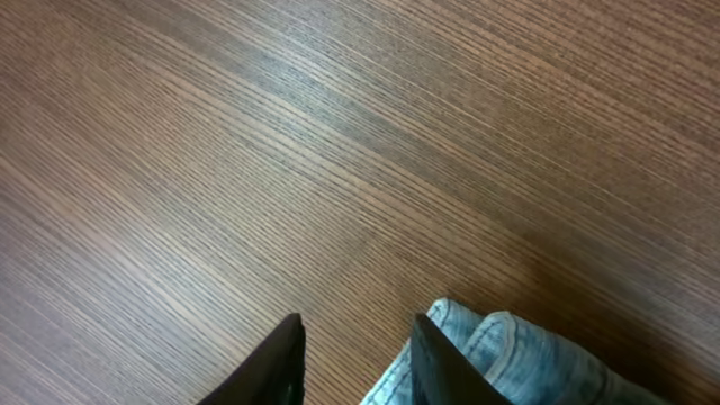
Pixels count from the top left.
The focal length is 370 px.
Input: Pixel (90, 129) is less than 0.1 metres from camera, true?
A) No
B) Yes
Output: A
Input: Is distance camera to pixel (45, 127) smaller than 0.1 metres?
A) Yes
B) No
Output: B
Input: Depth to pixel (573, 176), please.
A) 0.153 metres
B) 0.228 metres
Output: A
